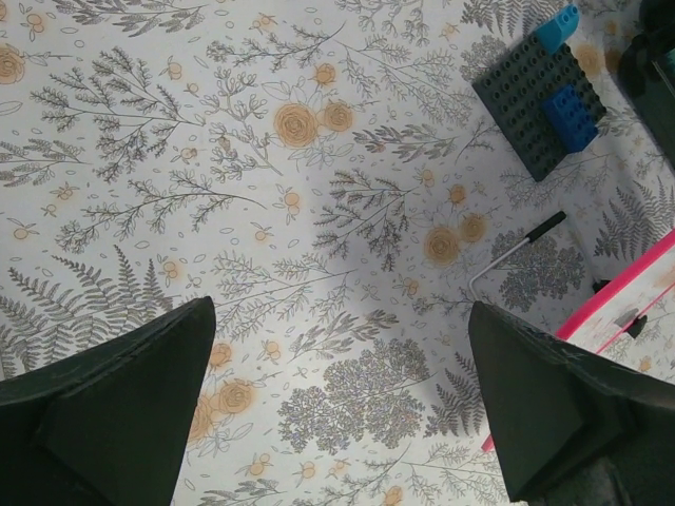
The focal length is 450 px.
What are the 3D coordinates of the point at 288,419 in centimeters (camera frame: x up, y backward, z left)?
(-14.8, -40.1, 4.3)

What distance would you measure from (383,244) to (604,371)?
344mm

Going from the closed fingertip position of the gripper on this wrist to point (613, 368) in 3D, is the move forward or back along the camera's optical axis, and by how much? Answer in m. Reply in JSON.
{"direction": "back", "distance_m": 0.059}

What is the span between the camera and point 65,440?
2.84 inches

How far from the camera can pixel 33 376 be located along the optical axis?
84mm

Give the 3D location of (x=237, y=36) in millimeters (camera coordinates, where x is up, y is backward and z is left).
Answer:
(185, -388, 85)

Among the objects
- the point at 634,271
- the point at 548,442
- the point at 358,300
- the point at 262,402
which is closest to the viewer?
the point at 548,442

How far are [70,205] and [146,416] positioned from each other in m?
0.304

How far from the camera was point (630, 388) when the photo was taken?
0.078 metres

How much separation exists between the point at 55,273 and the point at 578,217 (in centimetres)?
51.8

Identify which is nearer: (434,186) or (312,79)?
(312,79)

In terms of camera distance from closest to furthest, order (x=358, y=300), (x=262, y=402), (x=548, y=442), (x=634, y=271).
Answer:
(x=548, y=442) → (x=634, y=271) → (x=262, y=402) → (x=358, y=300)

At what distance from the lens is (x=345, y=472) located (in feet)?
1.372

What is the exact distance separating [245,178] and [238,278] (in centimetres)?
8.6

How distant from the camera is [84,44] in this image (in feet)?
1.155

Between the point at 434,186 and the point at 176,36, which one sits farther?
the point at 434,186

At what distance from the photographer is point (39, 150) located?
0.342 m

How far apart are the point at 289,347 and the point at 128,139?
0.709 feet

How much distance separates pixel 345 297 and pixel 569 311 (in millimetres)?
270

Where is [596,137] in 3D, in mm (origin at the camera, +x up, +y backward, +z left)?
(134, -518, -302)

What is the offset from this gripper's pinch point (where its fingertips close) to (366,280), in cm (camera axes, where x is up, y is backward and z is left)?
(-0.6, -27.6, -2.6)

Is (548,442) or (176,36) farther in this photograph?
(176,36)

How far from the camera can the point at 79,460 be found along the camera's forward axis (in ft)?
0.250

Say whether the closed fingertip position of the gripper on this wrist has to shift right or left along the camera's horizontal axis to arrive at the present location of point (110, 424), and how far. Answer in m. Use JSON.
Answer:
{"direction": "left", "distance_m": 0.044}

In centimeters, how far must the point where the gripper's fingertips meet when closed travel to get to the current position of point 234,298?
25.4

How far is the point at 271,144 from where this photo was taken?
39.7 cm

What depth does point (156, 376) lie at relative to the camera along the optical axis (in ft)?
0.348
